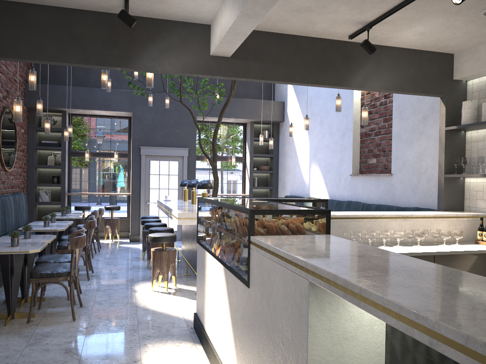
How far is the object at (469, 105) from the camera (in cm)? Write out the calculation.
Opposite edges: (462, 105), (477, 103)
Real size ~ 17.6 cm
Apparent size = sqrt((477 - 462)**2 + (105 - 103)**2) = 15 px
Focal length ~ 420 px
Distance from the camera = focal length * real size / apparent size = 420 * 17.6 / 15 = 492.8 cm
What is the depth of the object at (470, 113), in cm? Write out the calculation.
Opposite edges: (462, 112), (476, 112)
Real size ~ 16.6 cm
Apparent size = 476 - 462 = 14 px
Distance from the camera = focal length * real size / apparent size = 420 * 16.6 / 14 = 498.0 cm
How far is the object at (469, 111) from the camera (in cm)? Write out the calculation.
Opposite edges: (461, 112), (476, 110)
Real size ~ 16.7 cm
Apparent size = sqrt((476 - 461)**2 + (112 - 110)**2) = 15 px
Distance from the camera = focal length * real size / apparent size = 420 * 16.7 / 15 = 467.6 cm
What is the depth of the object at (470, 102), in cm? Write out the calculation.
Opposite edges: (462, 101), (477, 101)
Real size ~ 17.5 cm
Apparent size = 477 - 462 = 15 px
Distance from the camera = focal length * real size / apparent size = 420 * 17.5 / 15 = 490.0 cm
